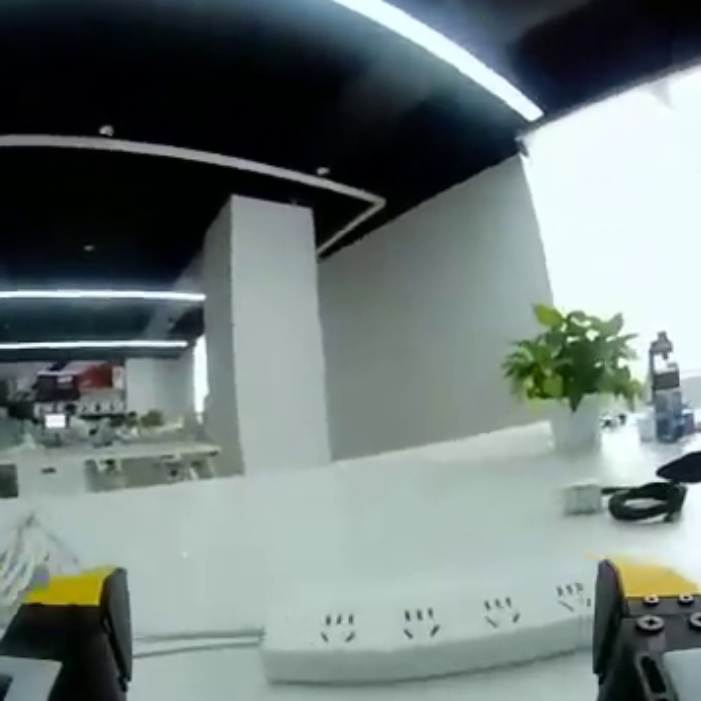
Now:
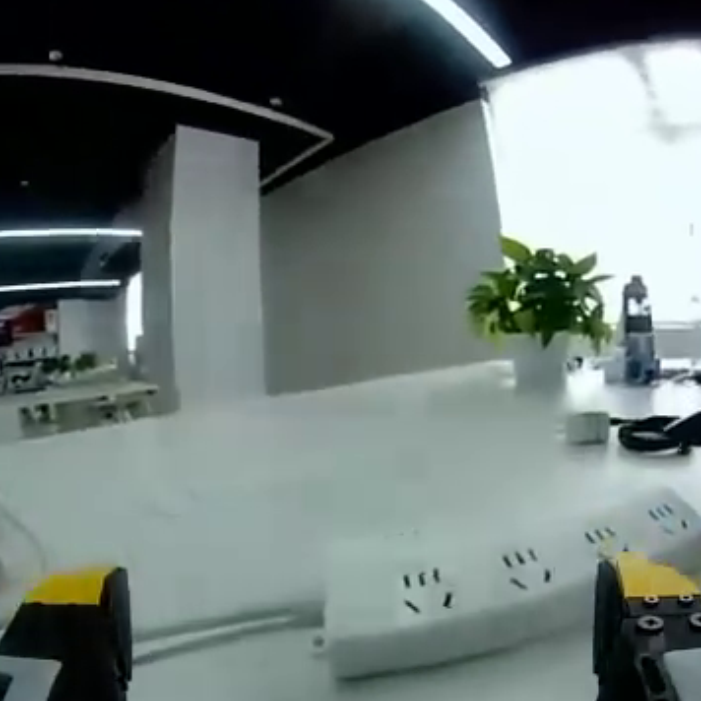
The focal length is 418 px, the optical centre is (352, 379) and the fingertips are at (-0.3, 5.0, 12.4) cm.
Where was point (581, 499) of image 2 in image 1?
[565, 558]
